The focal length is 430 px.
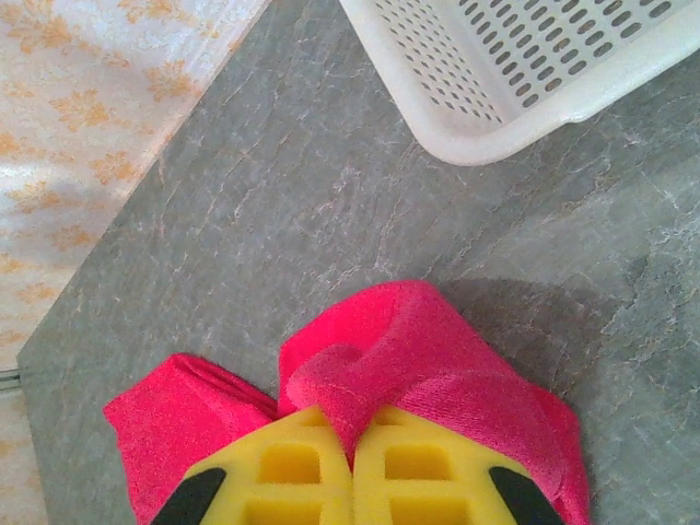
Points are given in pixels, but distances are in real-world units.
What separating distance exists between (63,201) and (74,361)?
0.263 metres

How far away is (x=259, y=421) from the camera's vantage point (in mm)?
391

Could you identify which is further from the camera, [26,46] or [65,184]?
[65,184]

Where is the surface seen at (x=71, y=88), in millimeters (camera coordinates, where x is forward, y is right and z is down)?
(423, -283, -171)

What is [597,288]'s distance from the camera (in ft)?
0.853

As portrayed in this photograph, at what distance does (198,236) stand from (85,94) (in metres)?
0.181

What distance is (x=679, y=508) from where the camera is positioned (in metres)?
0.234

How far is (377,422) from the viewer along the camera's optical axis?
0.262ft

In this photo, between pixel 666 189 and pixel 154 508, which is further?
pixel 154 508

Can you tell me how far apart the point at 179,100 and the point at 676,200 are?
48.2cm

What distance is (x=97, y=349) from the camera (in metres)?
0.608

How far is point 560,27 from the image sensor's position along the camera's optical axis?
10.77 inches

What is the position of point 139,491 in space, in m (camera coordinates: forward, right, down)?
(0.527, -0.268, 0.290)

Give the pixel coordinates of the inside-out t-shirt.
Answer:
(416, 350)

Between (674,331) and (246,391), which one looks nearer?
(674,331)

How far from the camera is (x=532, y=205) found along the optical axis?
283 mm

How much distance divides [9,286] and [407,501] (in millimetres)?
756

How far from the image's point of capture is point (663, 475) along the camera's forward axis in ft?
0.783
